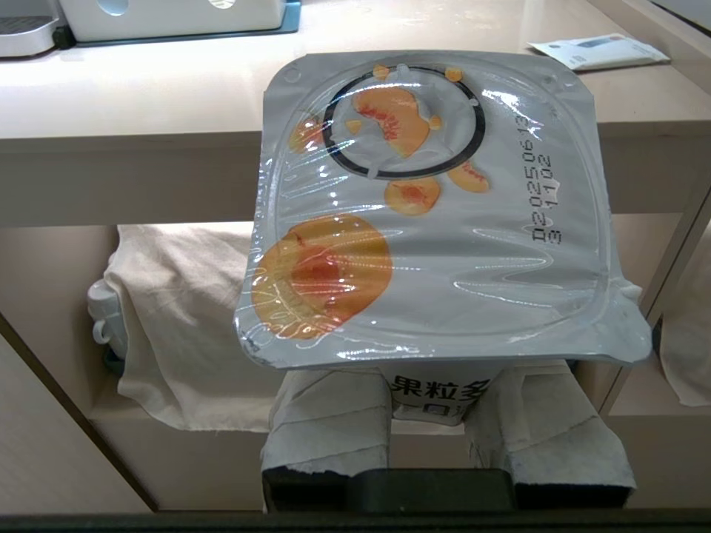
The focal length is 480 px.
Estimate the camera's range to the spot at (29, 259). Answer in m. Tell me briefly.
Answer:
Close to 0.676 m.
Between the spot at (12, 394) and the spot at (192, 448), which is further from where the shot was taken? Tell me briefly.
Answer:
Looks like the spot at (192, 448).
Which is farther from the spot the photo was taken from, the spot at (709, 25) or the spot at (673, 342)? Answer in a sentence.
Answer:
The spot at (673, 342) is more distant.
